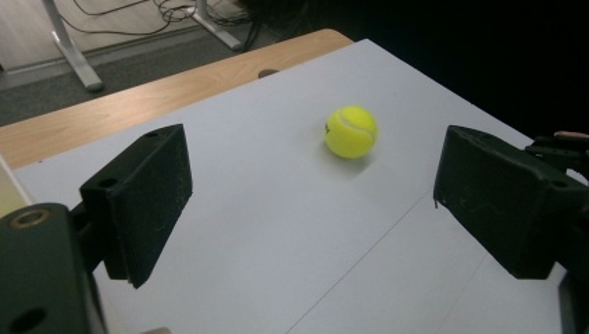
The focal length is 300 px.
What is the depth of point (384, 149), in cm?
42.6
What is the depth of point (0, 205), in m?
0.199
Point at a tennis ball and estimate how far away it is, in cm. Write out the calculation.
Pixel: (350, 125)
Edges: (325, 132), (377, 132)
Size in the image = 377 - 325 = 52 px
Real size ≈ 6.2 cm
Distance from the camera = focal length * real size / size in the image = 300 * 6.2 / 52 = 35.8 cm
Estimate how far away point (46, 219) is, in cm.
6.2
